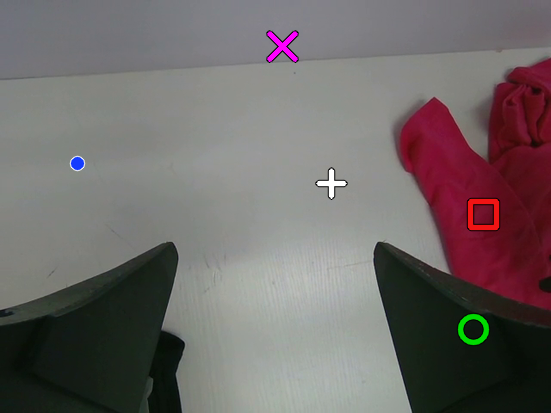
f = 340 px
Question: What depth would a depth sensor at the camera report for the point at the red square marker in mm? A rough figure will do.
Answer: 412 millimetres

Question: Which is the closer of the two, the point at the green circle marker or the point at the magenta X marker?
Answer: the point at the green circle marker

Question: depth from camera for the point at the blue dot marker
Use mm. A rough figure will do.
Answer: 367 millimetres

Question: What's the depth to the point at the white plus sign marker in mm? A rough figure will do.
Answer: 408 millimetres

